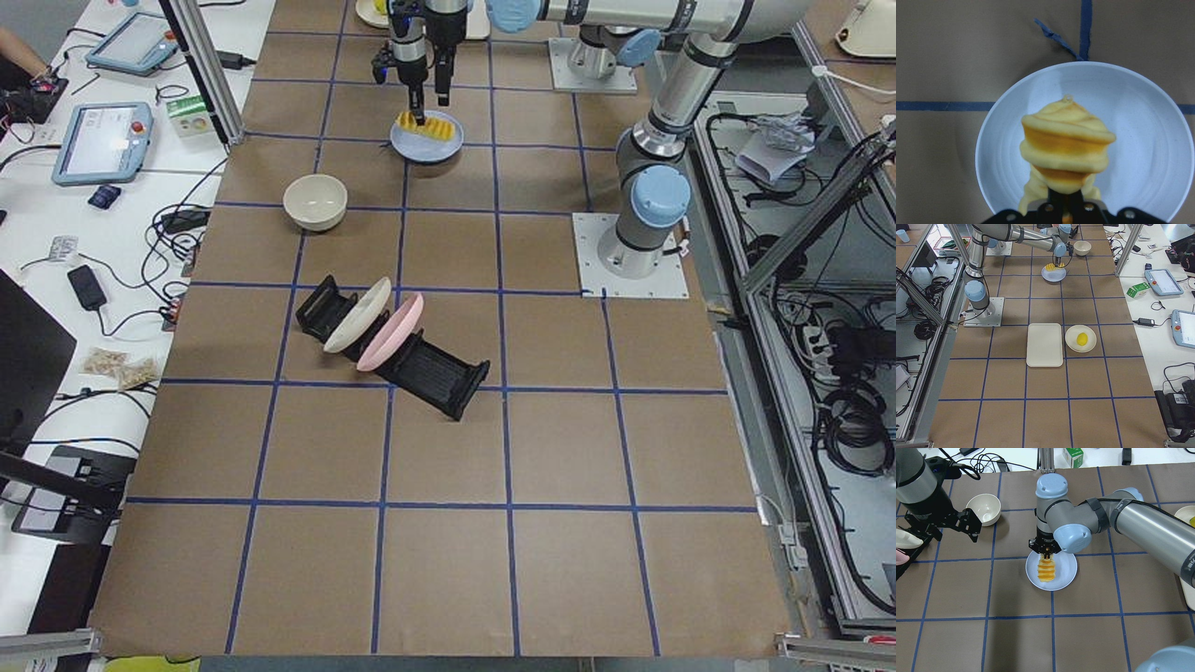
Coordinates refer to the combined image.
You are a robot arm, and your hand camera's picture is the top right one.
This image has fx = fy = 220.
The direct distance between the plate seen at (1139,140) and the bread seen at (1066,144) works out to 124 mm.
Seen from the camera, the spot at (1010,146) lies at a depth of 223 mm.
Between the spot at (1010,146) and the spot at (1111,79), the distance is 119 mm.
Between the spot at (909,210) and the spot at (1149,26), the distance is 334 mm.
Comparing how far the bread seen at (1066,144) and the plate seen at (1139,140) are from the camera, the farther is the plate.
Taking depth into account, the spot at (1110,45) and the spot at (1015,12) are 91 mm apart.
